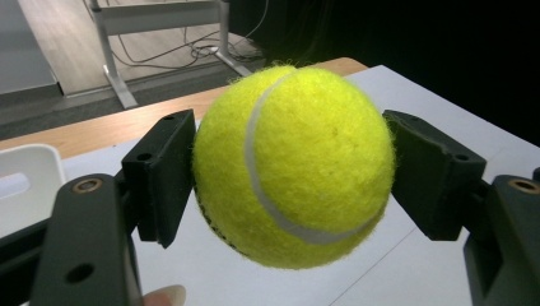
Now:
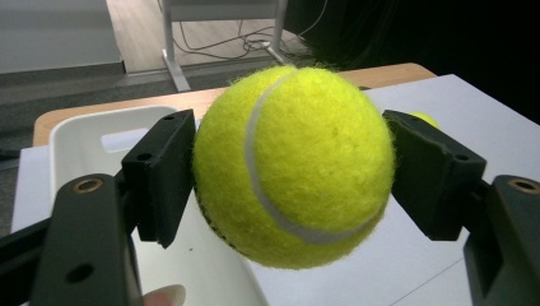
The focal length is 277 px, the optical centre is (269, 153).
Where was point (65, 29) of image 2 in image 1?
out of view
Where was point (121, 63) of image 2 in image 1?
[56, 84]
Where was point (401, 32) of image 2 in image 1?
[341, 26]
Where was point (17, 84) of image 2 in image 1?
out of view
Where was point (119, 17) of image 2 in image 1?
[50, 35]
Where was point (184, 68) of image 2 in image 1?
[129, 83]
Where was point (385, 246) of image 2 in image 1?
hidden
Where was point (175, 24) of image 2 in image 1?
[112, 38]
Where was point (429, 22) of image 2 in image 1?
[365, 14]
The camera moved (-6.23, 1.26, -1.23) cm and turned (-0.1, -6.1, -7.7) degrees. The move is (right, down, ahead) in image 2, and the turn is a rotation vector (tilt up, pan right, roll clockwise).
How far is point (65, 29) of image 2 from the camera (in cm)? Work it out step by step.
Match in image 1: out of view, so can't triangulate
Estimated depth ~ 139.5 cm
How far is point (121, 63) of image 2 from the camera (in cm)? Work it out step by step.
Match in image 1: (56, 84)
Lens distortion: small
Corrected for the turn = (56, 84) rotated by (0.1, 6.1, 7.7) degrees = (109, 64)
Disparity in x = 109 - 121 = -12 px
Pixels from centre = 109 - 269 = -160 px
Depth = (focal length * move right - pixels from centre * move ahead) / disparity = (277 * (-6.23) - (-160) * (-1.23)) / (-12) = (-1725.71 - 196.8) / (-12) = -1922.51 / (-12) = 160.2 cm
